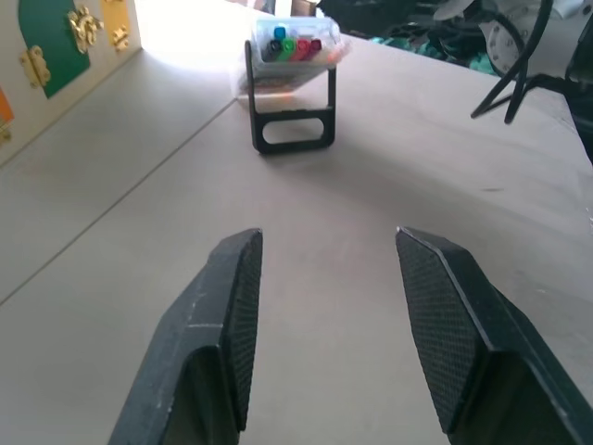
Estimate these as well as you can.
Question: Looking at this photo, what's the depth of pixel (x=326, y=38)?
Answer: ~27.3 centimetres

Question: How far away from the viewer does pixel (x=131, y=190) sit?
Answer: ~27.0 centimetres

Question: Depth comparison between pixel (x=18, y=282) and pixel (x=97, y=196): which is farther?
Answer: pixel (x=97, y=196)

